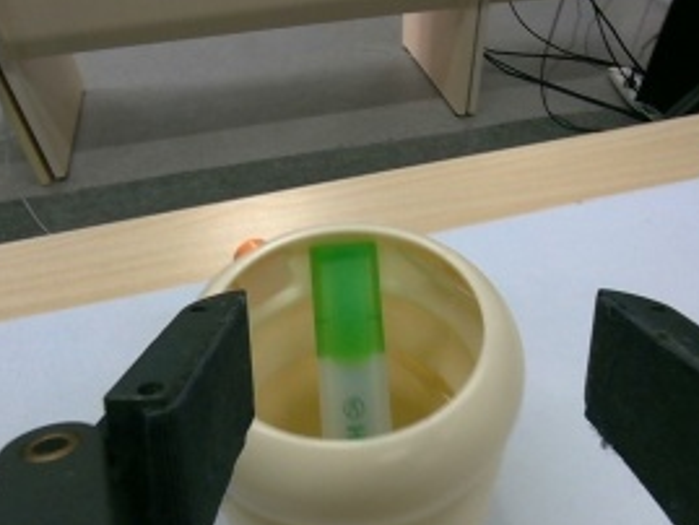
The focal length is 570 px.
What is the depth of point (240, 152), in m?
1.620
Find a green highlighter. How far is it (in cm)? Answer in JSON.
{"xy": [357, 417], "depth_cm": 19.0}
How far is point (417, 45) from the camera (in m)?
1.958
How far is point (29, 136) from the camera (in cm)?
142.1
